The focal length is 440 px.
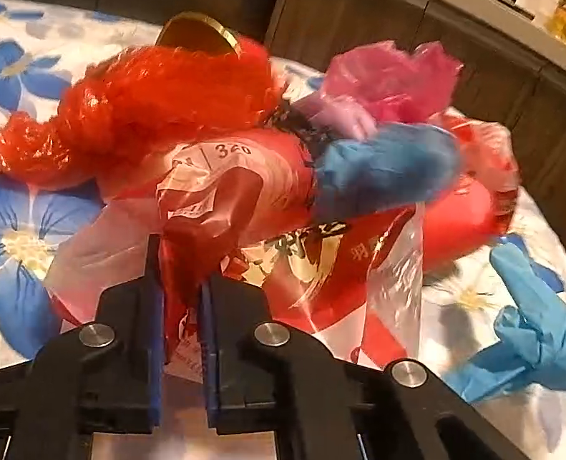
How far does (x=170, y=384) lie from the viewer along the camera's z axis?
15.9 cm

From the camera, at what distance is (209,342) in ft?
0.277

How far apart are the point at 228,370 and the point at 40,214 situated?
153 mm

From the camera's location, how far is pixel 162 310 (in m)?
0.096

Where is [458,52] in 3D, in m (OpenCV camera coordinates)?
(0.387, -0.346, 0.831)

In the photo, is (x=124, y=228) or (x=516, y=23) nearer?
(x=124, y=228)

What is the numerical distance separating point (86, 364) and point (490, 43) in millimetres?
955

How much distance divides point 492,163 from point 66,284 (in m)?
0.261

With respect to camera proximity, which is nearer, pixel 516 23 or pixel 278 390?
pixel 278 390

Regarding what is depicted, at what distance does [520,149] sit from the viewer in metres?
0.900

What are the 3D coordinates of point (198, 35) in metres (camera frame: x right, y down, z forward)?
(-0.049, -0.118, 0.248)

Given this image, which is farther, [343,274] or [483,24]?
[483,24]

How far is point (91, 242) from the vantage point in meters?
0.120

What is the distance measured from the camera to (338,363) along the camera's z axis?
8.0cm

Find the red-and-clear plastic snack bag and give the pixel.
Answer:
(253, 231)

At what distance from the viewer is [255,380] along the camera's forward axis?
77 millimetres

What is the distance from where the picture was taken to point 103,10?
33.95 inches

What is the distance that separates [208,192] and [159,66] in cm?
9.3
